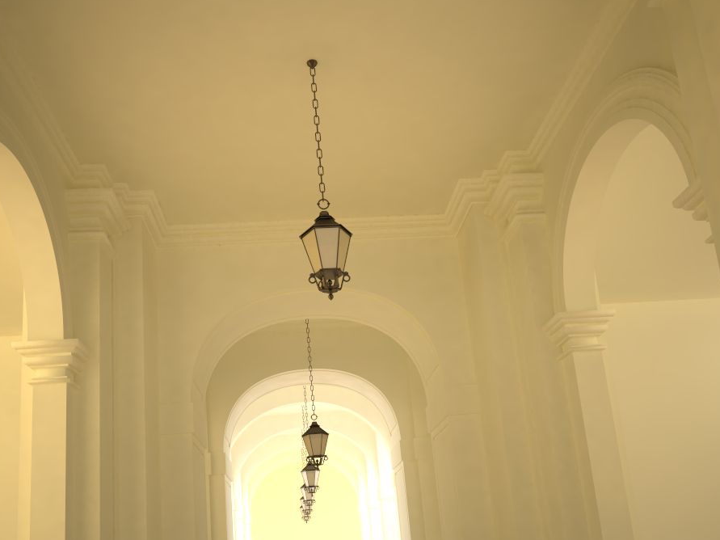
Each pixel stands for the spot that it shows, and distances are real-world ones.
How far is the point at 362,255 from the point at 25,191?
488cm

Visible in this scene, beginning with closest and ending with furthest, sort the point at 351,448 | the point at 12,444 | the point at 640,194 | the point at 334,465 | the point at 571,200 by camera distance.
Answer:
the point at 571,200, the point at 640,194, the point at 12,444, the point at 351,448, the point at 334,465

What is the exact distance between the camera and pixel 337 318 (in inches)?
462

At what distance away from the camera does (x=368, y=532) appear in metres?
29.0

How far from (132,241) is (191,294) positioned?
1.23m

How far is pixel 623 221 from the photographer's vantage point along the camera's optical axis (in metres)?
11.9

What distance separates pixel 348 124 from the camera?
8.62 meters

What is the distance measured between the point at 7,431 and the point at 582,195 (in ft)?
37.9

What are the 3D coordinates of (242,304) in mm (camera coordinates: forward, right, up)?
(10293, -1707, -498)

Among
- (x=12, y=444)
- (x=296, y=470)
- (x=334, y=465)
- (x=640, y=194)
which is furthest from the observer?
(x=296, y=470)

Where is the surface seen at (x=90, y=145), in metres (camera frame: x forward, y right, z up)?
(8.53, -3.12, 1.41)

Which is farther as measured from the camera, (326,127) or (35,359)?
(326,127)

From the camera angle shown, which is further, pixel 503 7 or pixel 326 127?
pixel 326 127

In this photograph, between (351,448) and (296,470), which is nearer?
(351,448)

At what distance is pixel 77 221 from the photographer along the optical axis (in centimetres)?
868

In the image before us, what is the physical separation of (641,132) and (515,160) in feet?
5.44

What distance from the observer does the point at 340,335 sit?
1493 centimetres

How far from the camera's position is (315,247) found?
666cm

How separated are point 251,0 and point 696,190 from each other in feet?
13.5

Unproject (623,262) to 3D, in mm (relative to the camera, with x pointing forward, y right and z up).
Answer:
(13576, 4957, 126)

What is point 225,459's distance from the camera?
13.7 m

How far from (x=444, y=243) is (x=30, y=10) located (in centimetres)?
625

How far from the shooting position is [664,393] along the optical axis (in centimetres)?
1503
